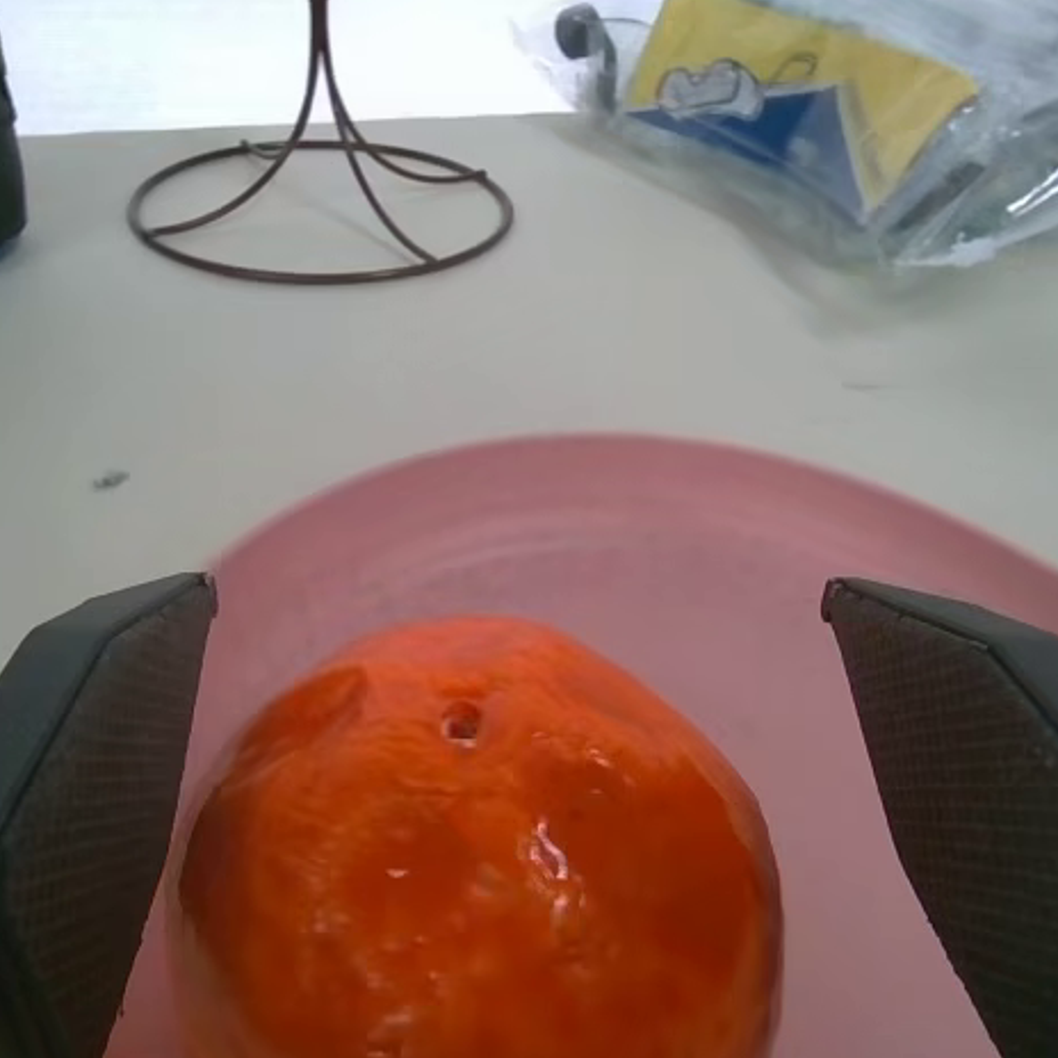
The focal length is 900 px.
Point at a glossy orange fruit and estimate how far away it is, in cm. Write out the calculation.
Location: (473, 863)
Endpoints: (188, 848), (767, 848)
Apparent span = 767 − 188 = 579 px
Real span ≈ 5.1 cm
Distance from the camera = focal length × real span ÷ apparent span = 900 × 5.1 ÷ 579 = 7.9 cm
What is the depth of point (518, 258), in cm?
34.9
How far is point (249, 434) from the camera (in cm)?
24.8
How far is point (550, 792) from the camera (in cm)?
7.3
